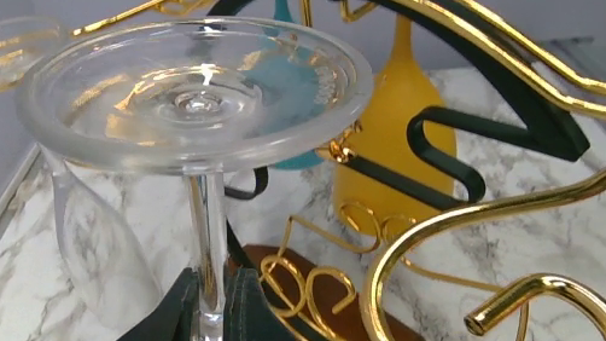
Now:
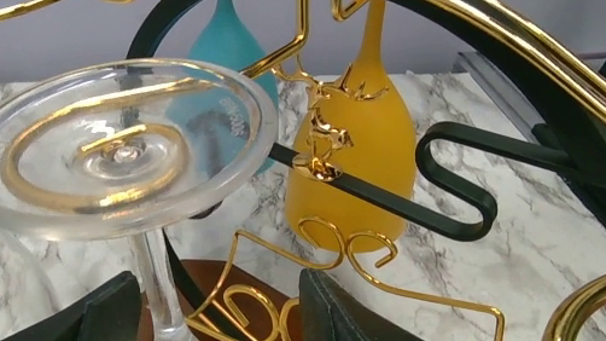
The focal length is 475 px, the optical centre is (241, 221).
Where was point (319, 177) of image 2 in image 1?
[338, 159]
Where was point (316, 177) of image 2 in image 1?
[337, 160]
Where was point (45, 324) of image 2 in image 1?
on the gripper
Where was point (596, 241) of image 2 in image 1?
out of view
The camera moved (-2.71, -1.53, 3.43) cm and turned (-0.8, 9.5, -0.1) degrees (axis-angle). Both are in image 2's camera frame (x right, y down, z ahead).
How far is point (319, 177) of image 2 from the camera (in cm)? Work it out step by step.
Match in image 1: (338, 159)
Lens distortion: small
Corrected for the turn = (338, 159) rotated by (0.8, -9.5, 0.1) degrees = (258, 154)
Disparity in x = 258 - 319 = -61 px
Pixels from centre = 258 - 241 = 17 px
Depth = (focal length · move right - pixels from centre · move ahead) / disparity = (475 · (-2.71) - 17 · 3.43) / (-61) = (-1287.25 - 58.31) / (-61) = -1345.56 / (-61) = 22.1 cm
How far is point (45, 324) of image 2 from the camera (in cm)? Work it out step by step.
Match in image 1: it moves with the camera, so can't triangulate
Estimated depth ≈ 9.9 cm
